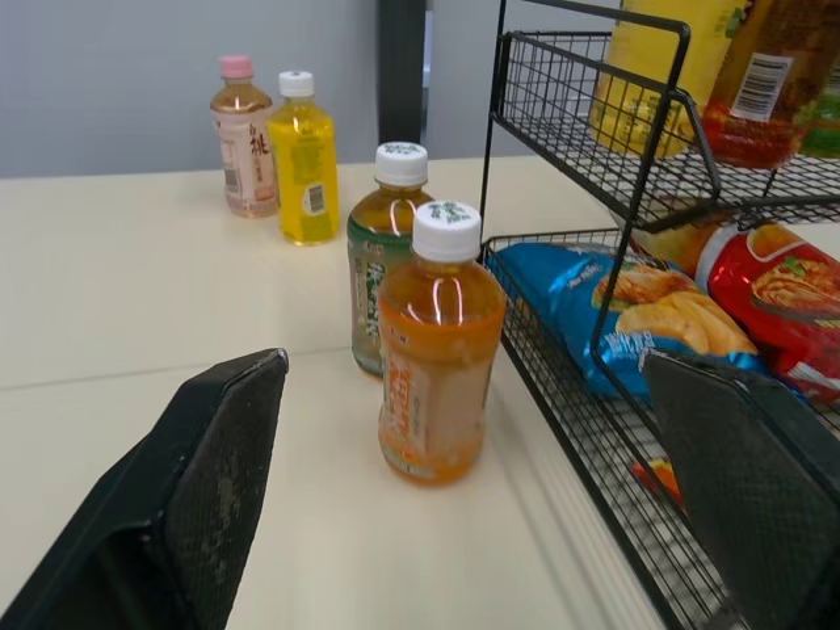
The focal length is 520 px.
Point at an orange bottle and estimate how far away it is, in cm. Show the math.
Location: (441, 356)
Opposite edges: (380, 342), (497, 343)
Apparent size = √((497 - 380)² + (343 - 342)²) = 117 px
True size ≈ 5.5 cm
Depth = focal length × true size / apparent size = 520 × 5.5 / 117 = 24.4 cm
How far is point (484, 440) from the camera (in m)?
0.318
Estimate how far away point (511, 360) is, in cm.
37.6
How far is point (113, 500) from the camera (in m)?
0.058
